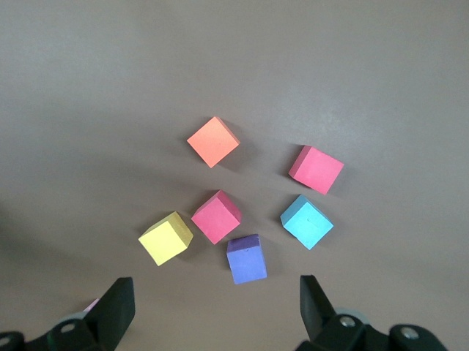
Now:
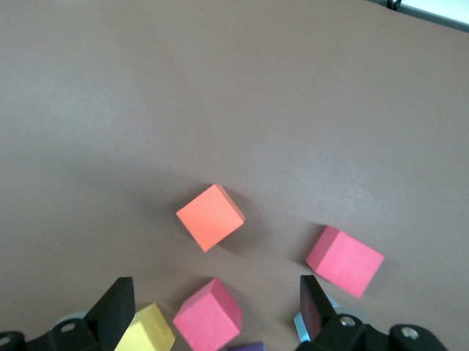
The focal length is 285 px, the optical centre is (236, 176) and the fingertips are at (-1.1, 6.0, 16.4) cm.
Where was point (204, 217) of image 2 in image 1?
[208, 143]
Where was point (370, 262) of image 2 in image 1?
[333, 169]
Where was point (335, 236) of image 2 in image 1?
[308, 151]
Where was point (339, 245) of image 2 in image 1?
[311, 157]
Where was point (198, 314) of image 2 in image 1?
[209, 213]
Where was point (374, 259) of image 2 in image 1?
[337, 166]
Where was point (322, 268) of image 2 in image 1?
[298, 175]
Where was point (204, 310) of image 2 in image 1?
[213, 210]
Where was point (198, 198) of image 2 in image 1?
[202, 128]
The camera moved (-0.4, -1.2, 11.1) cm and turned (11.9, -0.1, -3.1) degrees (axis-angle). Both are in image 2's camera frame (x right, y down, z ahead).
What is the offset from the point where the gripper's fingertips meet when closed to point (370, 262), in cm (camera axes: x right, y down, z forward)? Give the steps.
Same point in image 1: (333, 169)
Lens distortion: small
With the camera's turn undone = (333, 169) rotated by (-11.9, 0.1, 3.1) degrees = (334, 234)
Disparity in x = 334 - 370 = -36 px
Pixels from centre = 334 - 236 = 98 px
Depth = (focal length * move right - pixels from centre * move ahead) / disparity = (285 * (-0.4) - 98 * 11.1) / (-36) = (-114 - 1087.8) / (-36) = -1201.8 / (-36) = 33.4 cm
Right of the camera: about 15.9 cm
Down from the camera: about 10.2 cm
Offset = (right, down, depth) - fingertips = (15.9, 10.2, 33.4) - (-1.1, 6.0, 16.4) = (17.0, 4.2, 17.0) cm
Between the fingers? no
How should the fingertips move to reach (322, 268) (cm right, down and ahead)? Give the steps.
Same point in image 1: (298, 175)
Lens distortion: small
With the camera's turn undone = (298, 175) rotated by (-11.9, 0.1, 3.1) degrees = (298, 238)
Disparity in y = 238 - 268 = -30 px
Pixels from centre = 238 - 176 = 62 px
Depth = (focal length * move down - pixels from centre * move ahead) / disparity = (285 * (-1.2) - 62 * 11.1) / (-30) = (-342 - 688.2) / (-30) = -1030.2 / (-30) = 34.3 cm
Right of the camera: about 10.5 cm
Down from the camera: about 11.2 cm
Offset = (right, down, depth) - fingertips = (10.5, 11.2, 34.3) - (-1.1, 6.0, 16.4) = (11.6, 5.2, 17.9) cm
Between the fingers? no
